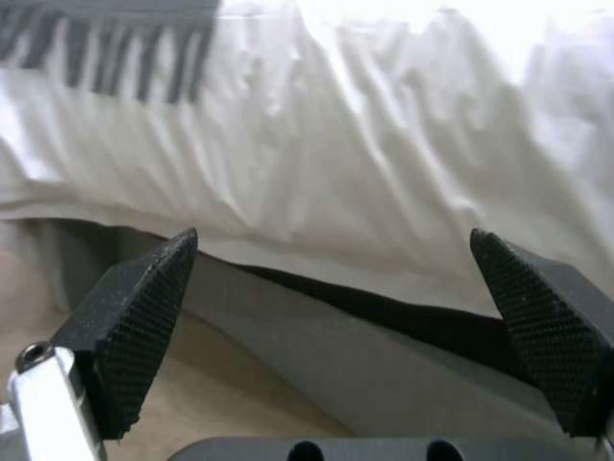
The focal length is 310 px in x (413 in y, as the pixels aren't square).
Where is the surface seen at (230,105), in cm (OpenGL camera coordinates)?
(-11.2, 13.3, -43.2)

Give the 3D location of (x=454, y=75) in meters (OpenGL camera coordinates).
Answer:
(0.160, 0.131, -0.343)

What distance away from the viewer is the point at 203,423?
21.49 inches

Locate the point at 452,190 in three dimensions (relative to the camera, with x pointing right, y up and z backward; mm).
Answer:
(165, 37, -359)

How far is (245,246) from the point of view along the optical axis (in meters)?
0.485

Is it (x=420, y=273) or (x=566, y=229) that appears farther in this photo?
(x=420, y=273)

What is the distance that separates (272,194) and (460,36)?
0.269 metres

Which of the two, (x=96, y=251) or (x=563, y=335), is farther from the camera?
(x=96, y=251)

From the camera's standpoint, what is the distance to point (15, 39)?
51.5 centimetres

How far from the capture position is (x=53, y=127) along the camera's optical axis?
0.519 metres

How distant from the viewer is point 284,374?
638 millimetres

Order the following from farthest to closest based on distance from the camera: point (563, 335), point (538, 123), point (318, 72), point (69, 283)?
point (69, 283) > point (318, 72) > point (538, 123) > point (563, 335)

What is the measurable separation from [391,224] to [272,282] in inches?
11.10

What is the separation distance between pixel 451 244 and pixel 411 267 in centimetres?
5.8

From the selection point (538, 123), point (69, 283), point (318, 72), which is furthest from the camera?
point (69, 283)

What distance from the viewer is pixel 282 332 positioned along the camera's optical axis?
0.616 meters

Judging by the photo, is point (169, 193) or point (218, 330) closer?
point (169, 193)

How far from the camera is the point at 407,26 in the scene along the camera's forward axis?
1.174 ft

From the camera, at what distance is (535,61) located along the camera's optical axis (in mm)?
320

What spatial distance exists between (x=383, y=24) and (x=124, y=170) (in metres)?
0.431

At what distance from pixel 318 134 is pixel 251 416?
40.8cm

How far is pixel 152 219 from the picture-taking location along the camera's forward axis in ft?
1.768

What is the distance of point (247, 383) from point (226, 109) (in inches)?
15.92
